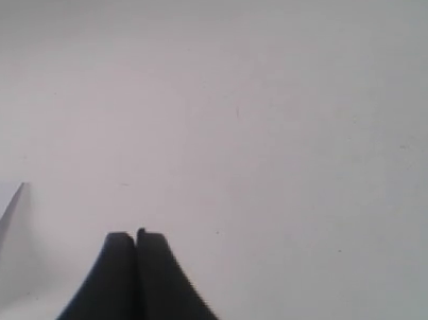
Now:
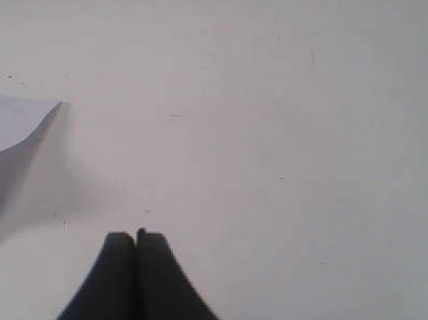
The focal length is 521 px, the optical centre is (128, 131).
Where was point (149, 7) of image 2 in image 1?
[92, 79]
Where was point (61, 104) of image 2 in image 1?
[23, 185]
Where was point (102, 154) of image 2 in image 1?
[63, 230]
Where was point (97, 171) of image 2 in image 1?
[60, 247]
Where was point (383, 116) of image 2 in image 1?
[296, 164]
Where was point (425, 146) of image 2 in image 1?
[330, 189]
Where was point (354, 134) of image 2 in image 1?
[272, 184]
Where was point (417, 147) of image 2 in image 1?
[324, 191]
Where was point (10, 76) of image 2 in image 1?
out of view
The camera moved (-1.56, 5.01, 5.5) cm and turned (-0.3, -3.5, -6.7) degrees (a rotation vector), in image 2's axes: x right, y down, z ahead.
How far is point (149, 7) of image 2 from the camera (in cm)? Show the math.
In image 1: (92, 79)
Lens distortion: small
With the camera's turn undone = (92, 79) rotated by (0.3, 3.5, 6.7) degrees = (130, 74)
Shift in y = 74 − 7 = 67 px
Pixels from centre = 74 − 131 = -57 px
Depth = (focal length × move down − pixels from centre × move ahead) ÷ shift = (521 × 5.01 − (-57) × 5.5) ÷ 67 = (2610.21 − (-313.5)) ÷ 67 = 2923.71 ÷ 67 = 43.6 cm
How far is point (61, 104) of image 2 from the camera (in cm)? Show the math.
In image 1: (23, 185)
Lens distortion: small
With the camera's turn undone = (23, 185) rotated by (0.3, 3.5, 6.7) degrees = (50, 171)
Shift in y = 171 − 104 = 67 px
Pixels from centre = 171 − 131 = 40 px
Depth = (focal length × move down − pixels from centre × move ahead) ÷ shift = (521 × 5.01 − 40 × 5.5) ÷ 67 = (2610.21 − 220) ÷ 67 = 2390.21 ÷ 67 = 35.7 cm
